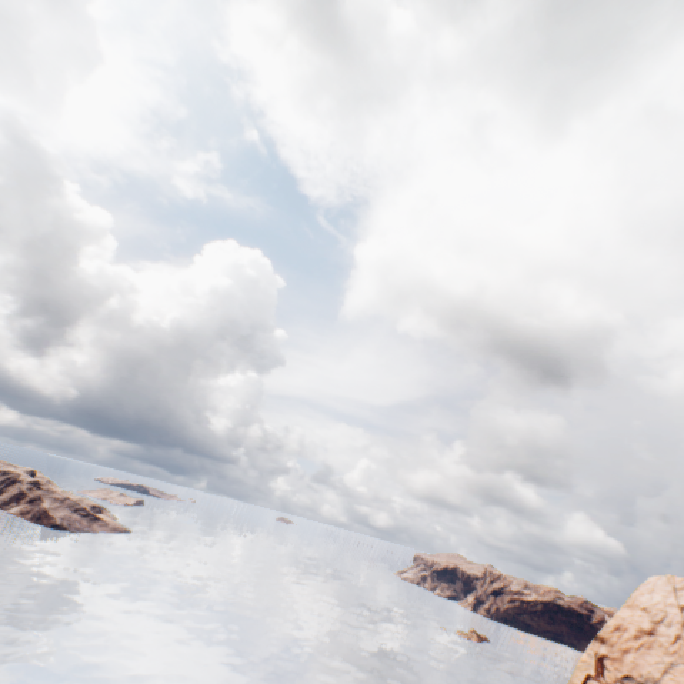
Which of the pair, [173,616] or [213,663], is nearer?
[213,663]

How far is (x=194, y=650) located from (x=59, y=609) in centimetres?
2094

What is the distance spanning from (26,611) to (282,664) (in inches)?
1421

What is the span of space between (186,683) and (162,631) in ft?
53.4

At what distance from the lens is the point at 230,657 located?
62.5 metres

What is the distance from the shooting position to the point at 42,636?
5437cm

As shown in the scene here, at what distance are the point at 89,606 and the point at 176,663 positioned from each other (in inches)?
841

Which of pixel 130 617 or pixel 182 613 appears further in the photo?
pixel 182 613

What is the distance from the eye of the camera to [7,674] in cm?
4419

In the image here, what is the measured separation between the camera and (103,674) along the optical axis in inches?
1927

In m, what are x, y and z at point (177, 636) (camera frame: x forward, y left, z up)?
(65.41, 24.38, -44.20)

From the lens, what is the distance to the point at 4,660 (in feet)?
153

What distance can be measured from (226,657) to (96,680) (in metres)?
19.7

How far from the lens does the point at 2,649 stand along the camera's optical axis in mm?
48946

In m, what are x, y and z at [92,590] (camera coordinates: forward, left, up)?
(75.84, 42.67, -43.05)

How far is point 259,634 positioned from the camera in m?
75.1

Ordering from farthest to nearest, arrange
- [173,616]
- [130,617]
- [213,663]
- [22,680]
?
[173,616]
[130,617]
[213,663]
[22,680]

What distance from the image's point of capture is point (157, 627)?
66722mm

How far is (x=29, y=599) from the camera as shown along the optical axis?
65090 millimetres

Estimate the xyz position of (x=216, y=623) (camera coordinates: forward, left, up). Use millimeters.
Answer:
(75314, 21451, -48644)

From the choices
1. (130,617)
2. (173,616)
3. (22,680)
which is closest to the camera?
(22,680)

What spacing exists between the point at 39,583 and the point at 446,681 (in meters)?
70.4
